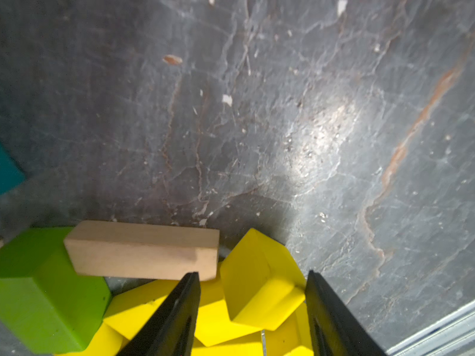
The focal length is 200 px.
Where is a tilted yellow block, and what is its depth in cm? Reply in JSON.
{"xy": [259, 278], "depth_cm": 8.9}
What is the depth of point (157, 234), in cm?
10.3
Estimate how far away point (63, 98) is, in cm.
7.9
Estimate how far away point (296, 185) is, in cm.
10.1
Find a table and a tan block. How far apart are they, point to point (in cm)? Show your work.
Table: at (333, 122), depth: about 8.8 cm
Tan block: at (142, 249), depth: about 9.7 cm
Offset in the image plane: about 10.5 cm
Depth offset = 9.7 - 8.8 = 0.9 cm
Total distance = sqrt(offset in the image plane^2 + depth offset^2) = sqrt(10.5^2 + 0.9^2) = 10.5 cm
